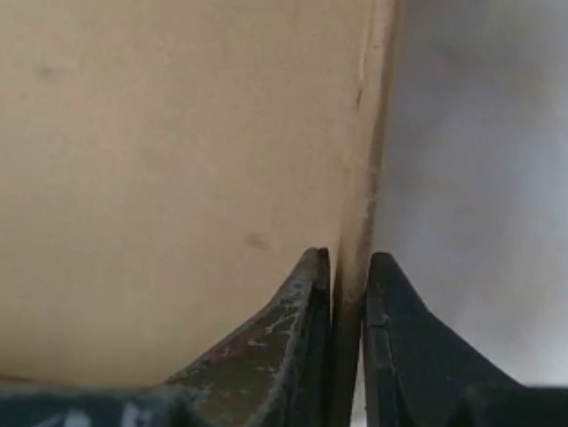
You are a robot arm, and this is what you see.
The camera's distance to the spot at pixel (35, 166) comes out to 18.8 cm.
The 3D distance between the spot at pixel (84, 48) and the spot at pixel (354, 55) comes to 6.5 cm.
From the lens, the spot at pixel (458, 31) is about 15.3 cm away.
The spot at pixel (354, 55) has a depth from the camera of 15.8 cm.
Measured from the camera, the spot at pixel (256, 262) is 18.3 cm away.
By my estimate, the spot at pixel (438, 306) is 17.6 cm from the camera.
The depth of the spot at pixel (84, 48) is 17.3 cm.
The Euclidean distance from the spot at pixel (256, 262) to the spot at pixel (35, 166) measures 6.2 cm.
